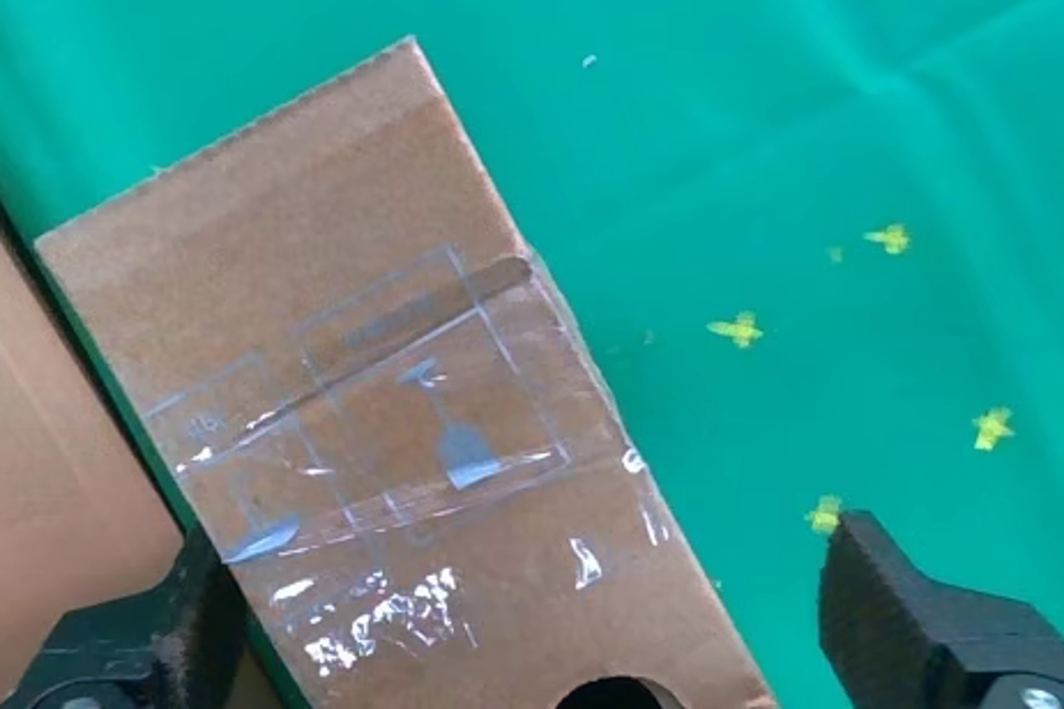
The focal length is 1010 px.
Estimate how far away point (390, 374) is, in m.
0.12
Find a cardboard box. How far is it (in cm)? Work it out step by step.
Position in the image: (312, 295)
Opposite edges: (299, 682), (650, 481)
Size in pixels = sqrt((650 - 299)**2 + (682 - 481)**2) = 404 px
Actual size ~ 5.1 cm
Depth = focal length * actual size / size in pixels = 1010 * 5.1 / 404 = 12.8 cm
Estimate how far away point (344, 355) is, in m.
0.12
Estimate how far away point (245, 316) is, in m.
0.12
